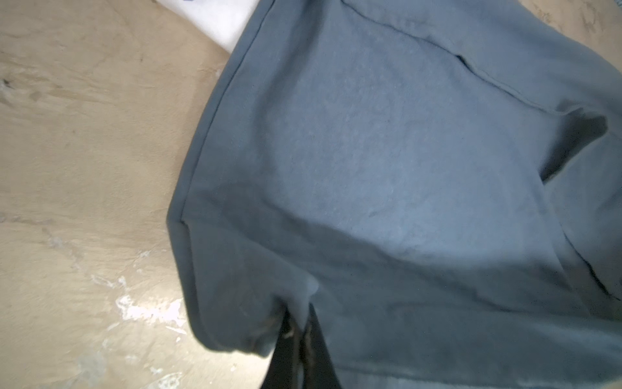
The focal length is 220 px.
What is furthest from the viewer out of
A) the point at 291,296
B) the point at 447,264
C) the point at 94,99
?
the point at 447,264

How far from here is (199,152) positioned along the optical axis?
0.475 feet

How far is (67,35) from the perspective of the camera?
12.9 centimetres

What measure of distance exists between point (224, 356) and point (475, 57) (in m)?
0.32

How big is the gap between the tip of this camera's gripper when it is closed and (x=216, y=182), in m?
0.10

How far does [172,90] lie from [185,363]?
0.17m

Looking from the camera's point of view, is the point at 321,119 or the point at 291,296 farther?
the point at 321,119

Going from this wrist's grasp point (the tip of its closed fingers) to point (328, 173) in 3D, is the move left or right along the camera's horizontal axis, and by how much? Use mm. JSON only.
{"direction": "right", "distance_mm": 23}

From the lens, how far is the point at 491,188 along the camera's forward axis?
0.716 feet

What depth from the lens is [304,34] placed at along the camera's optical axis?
0.518 feet

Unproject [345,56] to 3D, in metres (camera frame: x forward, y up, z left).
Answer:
(0.169, 0.096, -0.035)

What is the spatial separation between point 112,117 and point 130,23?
0.191ft

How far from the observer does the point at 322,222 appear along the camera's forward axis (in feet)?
0.55

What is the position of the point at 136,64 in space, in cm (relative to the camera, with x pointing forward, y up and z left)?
(13.9, 7.4, 10.4)

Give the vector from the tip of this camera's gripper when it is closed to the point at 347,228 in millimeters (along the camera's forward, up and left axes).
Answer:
(78, 21, -38)

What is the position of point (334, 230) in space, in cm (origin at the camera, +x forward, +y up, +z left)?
(16.9, -3.1, -2.7)

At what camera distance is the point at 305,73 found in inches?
6.23

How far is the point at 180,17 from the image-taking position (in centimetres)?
14.6

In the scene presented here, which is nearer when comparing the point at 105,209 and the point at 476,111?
the point at 105,209

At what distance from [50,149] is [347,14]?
0.703 feet

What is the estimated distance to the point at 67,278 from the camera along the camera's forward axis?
0.13m

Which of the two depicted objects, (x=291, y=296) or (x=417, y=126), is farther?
(x=417, y=126)

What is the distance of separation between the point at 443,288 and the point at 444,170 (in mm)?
101

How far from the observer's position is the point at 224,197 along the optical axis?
0.489 feet

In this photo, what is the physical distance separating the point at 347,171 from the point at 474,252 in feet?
0.52

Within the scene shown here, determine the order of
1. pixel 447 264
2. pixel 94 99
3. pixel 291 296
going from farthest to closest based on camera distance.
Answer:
1. pixel 447 264
2. pixel 94 99
3. pixel 291 296

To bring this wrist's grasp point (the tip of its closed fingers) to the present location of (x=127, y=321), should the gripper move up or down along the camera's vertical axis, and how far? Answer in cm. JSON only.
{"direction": "down", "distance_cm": 2.7}
